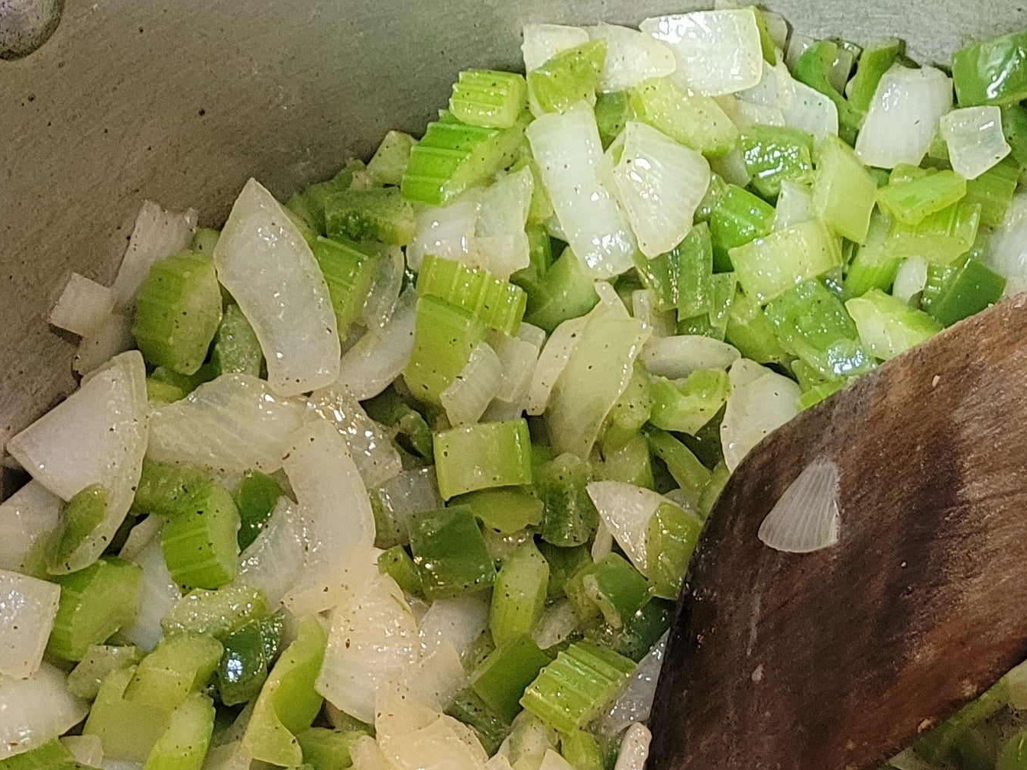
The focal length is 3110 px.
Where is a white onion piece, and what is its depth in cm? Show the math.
Pixel: (280, 291)
Endpoints: (245, 182), (314, 388)
Apparent span = √((314 - 245)² + (388 - 182)²) = 217 px
Real span ≈ 3.6 cm
Depth = focal length × real span / apparent span = 3110 × 3.6 / 217 = 51.6 cm
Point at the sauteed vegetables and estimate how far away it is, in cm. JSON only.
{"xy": [462, 672], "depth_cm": 50.1}
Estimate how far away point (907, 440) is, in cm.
46.4
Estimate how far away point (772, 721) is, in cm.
46.6
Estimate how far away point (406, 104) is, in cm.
54.3
